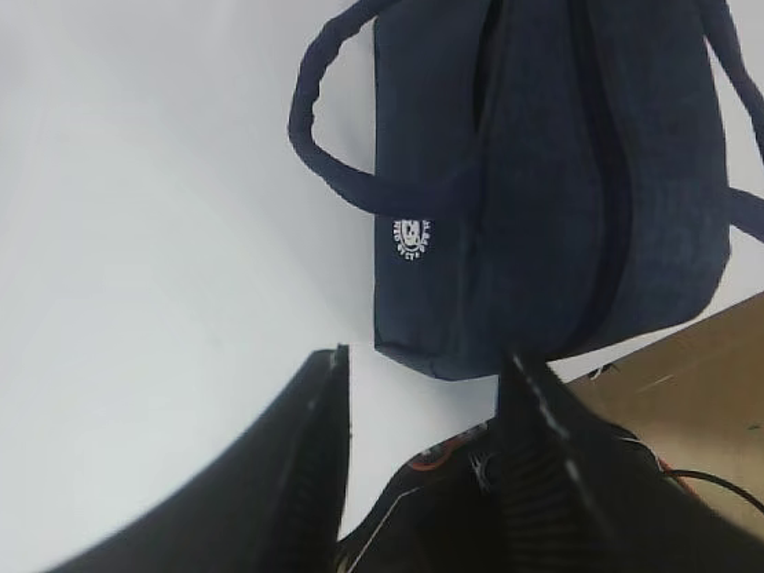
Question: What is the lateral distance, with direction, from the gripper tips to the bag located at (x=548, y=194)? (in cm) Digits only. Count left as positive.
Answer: -4.8

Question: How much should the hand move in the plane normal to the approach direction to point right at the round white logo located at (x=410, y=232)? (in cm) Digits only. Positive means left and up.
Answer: 0.5, -6.2

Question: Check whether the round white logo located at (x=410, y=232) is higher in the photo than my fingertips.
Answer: yes

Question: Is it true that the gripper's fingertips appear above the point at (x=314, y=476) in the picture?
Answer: yes

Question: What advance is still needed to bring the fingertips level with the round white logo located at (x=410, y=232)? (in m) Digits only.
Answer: 0.231

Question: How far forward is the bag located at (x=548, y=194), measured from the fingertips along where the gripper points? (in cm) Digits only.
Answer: 14.0

